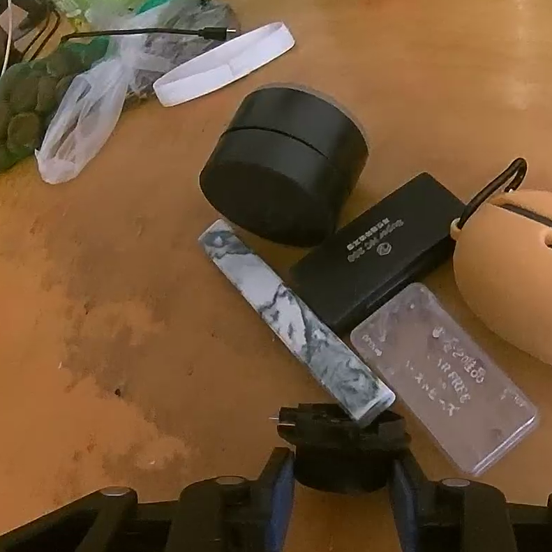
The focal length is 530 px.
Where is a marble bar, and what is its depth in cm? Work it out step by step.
Position in the image: (294, 325)
Edge pixels: (277, 337), (308, 308)
Size in pixels = √((308 - 277)² + (337 - 308)²) = 42 px
Physical size ≈ 1.6 cm
Distance = focal length · physical size / size in pixels = 530 · 1.6 / 42 = 20.2 cm
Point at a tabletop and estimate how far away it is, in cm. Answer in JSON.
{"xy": [70, 339], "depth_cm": 24.3}
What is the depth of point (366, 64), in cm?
26.1
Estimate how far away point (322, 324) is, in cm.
18.8
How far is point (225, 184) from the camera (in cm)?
18.9
